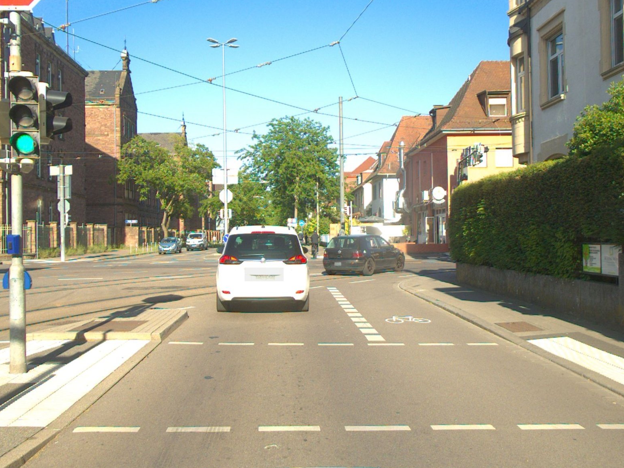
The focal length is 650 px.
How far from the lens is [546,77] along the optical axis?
2027 centimetres

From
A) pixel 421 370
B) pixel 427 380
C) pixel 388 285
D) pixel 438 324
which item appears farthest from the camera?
pixel 388 285

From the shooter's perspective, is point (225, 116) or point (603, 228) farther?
point (225, 116)

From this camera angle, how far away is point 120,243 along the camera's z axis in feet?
257

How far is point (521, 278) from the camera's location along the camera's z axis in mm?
13459

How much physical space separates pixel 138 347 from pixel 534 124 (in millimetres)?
16223

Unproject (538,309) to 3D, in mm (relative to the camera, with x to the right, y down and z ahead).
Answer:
(4079, 1300, 11782)

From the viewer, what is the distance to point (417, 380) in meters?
6.89

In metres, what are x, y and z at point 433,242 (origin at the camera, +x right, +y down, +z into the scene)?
(7.78, 0.51, 41.87)

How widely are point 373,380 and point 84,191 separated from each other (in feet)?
205

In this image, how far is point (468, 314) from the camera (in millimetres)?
11644

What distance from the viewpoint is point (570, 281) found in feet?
36.4

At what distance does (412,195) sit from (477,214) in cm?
3746

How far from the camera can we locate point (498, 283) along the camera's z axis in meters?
14.9

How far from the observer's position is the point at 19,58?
268 inches

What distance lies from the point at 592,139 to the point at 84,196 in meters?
59.4

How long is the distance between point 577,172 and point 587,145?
4.12ft

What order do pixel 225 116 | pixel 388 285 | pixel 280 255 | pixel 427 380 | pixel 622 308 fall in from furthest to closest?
pixel 225 116
pixel 388 285
pixel 280 255
pixel 622 308
pixel 427 380

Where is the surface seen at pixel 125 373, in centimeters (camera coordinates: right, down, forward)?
(-203, 144, 706)

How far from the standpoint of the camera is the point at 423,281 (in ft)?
62.0

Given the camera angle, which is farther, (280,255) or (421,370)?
(280,255)

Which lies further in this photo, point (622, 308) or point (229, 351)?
point (622, 308)

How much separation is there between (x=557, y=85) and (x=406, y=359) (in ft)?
48.5
